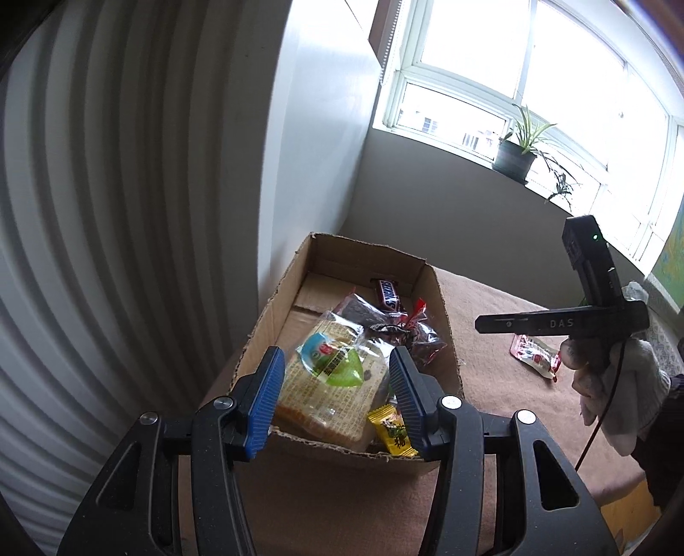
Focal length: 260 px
1. how far away is the yellow candy at (393, 432) from the camera in this shot
In mm, please. A rough figure will do. Number only.
166
2. Which lies at a shorter distance from the camera: the green-and-blue jelly cup at (337, 364) or the cardboard box at (273, 299)?
green-and-blue jelly cup
3. How far is the potted plant at (515, 154) from where the picture was taken? In mm, please. A rough figure will do. Number only.
615
4. the camera and the cracker pack at (324, 393) more than 250 mm apart? (Y/N)
N.
5. In this image, which is closer: the spot at pixel (294, 378) or the spot at pixel (387, 278)?
spot at pixel (294, 378)
6. Let me check the distance from the cardboard box at (273, 299) to the cracker pack at (324, 393). In mm, please. A rough figure will do. Number only.
91
7. Distance, the spot at pixel (294, 378) to the potted plant at (515, 154)? In mm, please. A rough figure will do. Number only.
876
8. Can you measure the spot at pixel (409, 114) to the green-and-blue jelly cup at (337, 364)? In mm, please. A rough figure will do. Number only.
1546
